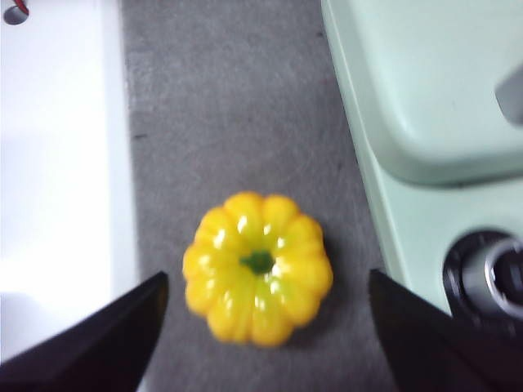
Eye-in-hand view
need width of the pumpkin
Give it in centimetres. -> 7.5cm
